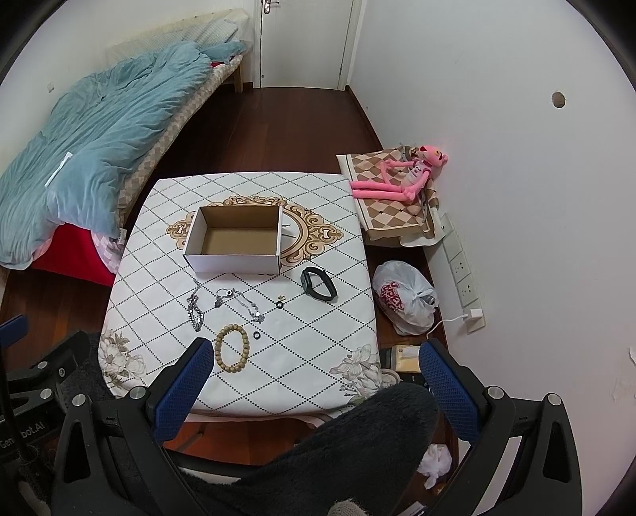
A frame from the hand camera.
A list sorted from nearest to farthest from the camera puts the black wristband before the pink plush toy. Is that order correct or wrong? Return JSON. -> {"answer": "correct"}
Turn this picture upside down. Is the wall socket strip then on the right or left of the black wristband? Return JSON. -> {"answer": "left"}
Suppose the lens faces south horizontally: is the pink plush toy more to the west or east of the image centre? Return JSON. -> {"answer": "west"}
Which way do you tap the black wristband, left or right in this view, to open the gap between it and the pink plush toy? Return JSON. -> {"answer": "left"}
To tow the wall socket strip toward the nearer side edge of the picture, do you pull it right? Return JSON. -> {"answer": "yes"}
